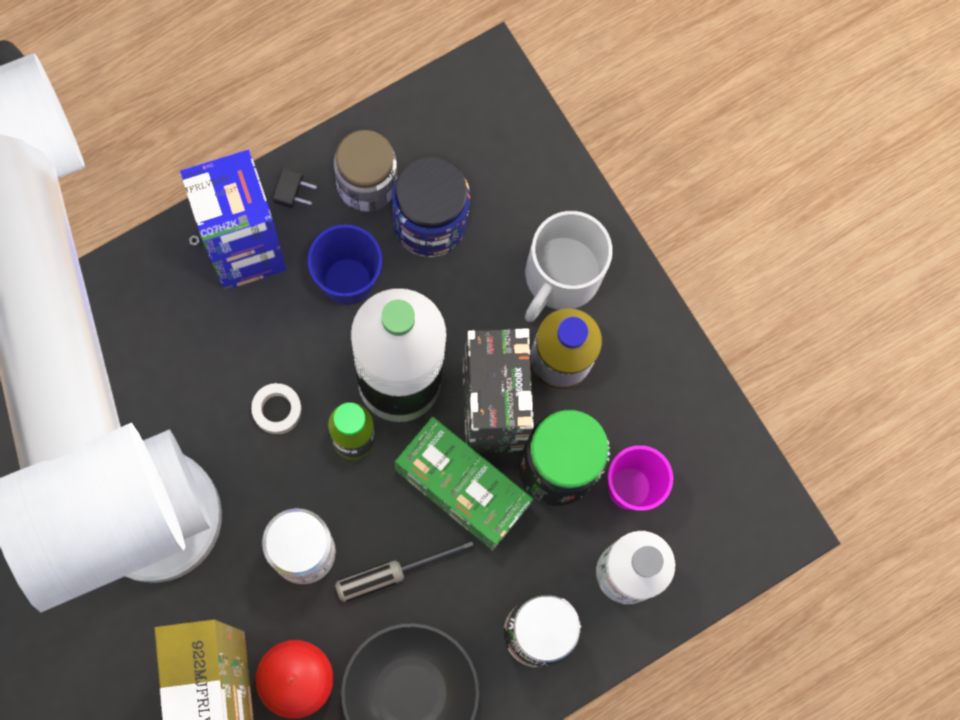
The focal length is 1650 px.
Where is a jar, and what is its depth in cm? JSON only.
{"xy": [563, 457], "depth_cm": 160.2}
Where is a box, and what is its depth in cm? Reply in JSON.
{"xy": [462, 483], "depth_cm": 167.3}
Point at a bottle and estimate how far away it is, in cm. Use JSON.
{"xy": [565, 348], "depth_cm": 165.2}
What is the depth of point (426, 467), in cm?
167.4
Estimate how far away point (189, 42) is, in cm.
273.2
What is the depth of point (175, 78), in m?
2.718
